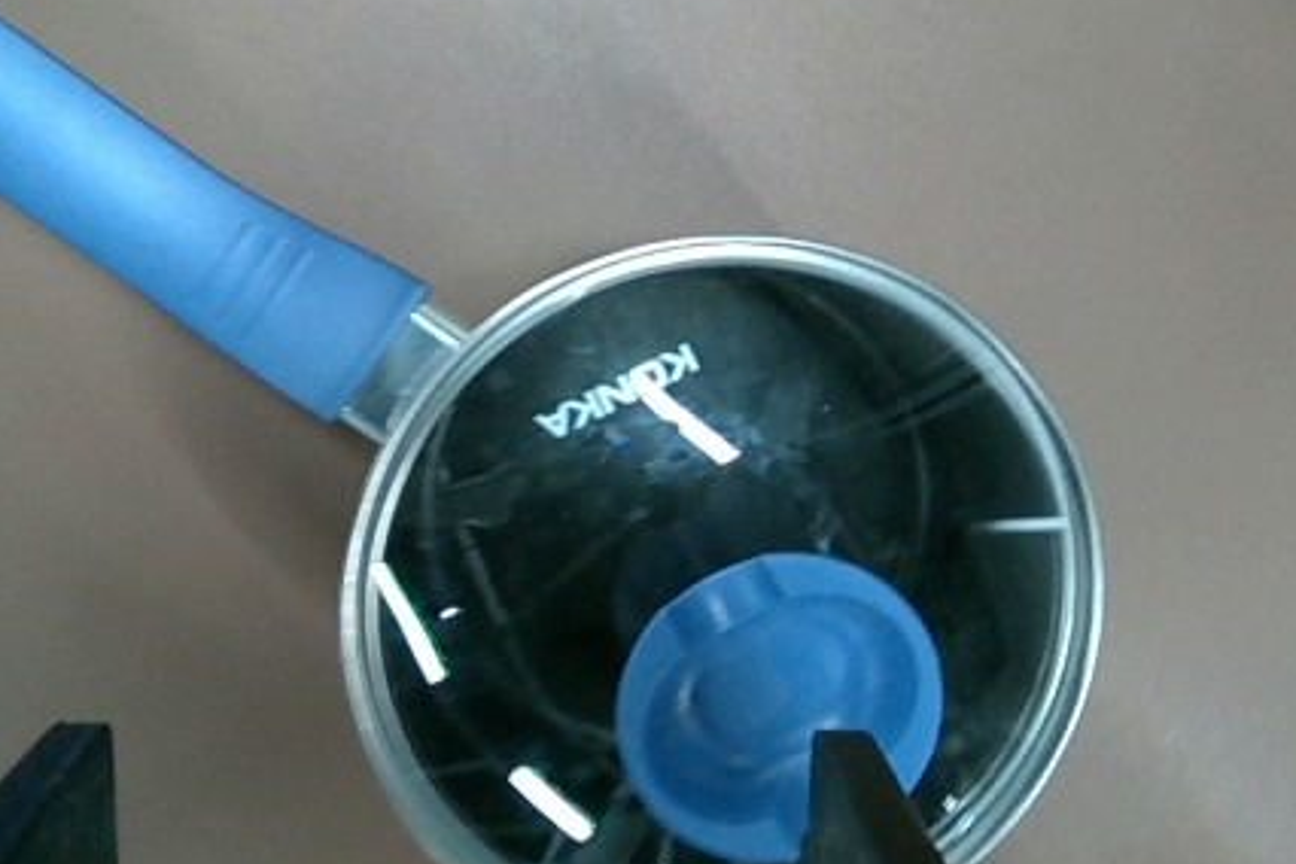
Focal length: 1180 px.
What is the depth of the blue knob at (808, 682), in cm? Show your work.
Physical size ≈ 6.1 cm
Opposite edges: (633, 792), (917, 615)
Size in the image = √((917 - 633)² + (792 - 615)²) = 335 px
Distance from the camera = focal length × physical size / size in the image = 1180 × 6.1 / 335 = 21.5 cm
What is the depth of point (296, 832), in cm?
35.5
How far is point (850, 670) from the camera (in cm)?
22.0
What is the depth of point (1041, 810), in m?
0.36
